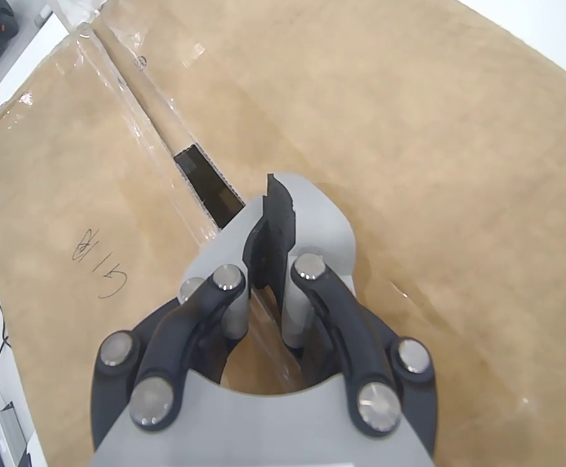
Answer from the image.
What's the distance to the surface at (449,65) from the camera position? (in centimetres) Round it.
Approximately 10 centimetres.
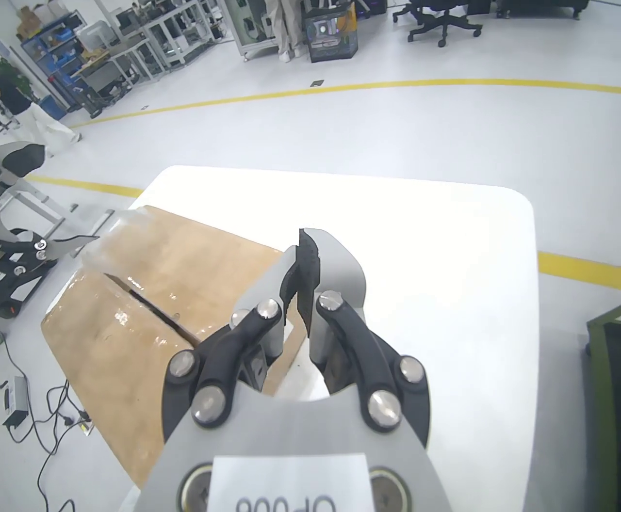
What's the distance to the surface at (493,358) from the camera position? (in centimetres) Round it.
Approximately 28 centimetres.
